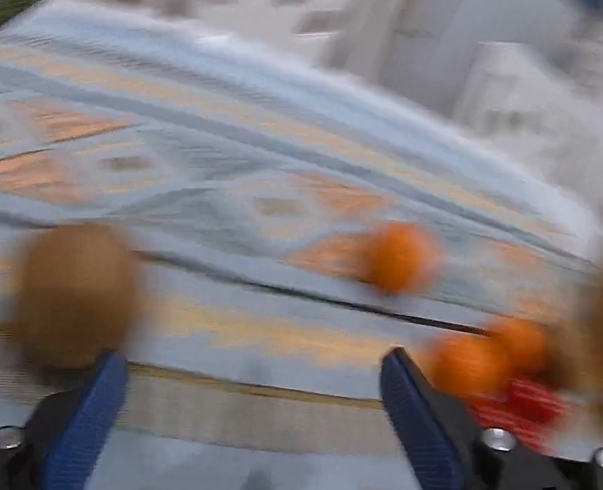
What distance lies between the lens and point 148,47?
36.0 centimetres

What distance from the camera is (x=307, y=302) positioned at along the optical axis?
0.229 meters

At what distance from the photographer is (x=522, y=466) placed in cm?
6.6

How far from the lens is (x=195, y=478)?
0.141 meters

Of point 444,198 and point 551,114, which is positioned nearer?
point 444,198

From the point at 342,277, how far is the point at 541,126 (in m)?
0.727

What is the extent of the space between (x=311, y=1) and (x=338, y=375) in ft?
1.978

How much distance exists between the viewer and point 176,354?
0.173 m

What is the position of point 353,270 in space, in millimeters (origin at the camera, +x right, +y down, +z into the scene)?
(32, 16, 262)

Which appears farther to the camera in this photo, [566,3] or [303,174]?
[566,3]

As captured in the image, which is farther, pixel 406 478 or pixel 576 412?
pixel 576 412

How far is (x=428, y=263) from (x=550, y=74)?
688 millimetres

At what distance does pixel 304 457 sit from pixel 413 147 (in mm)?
361

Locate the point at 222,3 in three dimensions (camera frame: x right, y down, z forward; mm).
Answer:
(-112, -372, 574)

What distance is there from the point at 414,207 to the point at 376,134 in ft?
0.363

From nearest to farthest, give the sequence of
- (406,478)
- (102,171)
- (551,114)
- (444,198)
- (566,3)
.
1. (406,478)
2. (102,171)
3. (444,198)
4. (551,114)
5. (566,3)

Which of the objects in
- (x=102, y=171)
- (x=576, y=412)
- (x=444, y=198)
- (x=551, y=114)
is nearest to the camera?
(x=102, y=171)

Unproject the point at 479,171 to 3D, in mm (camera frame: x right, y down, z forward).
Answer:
(231, -92, 510)

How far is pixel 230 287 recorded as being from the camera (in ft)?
0.692

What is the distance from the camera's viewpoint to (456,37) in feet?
3.471

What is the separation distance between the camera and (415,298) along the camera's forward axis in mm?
273

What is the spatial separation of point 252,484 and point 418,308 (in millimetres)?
161

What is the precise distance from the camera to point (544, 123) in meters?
0.744
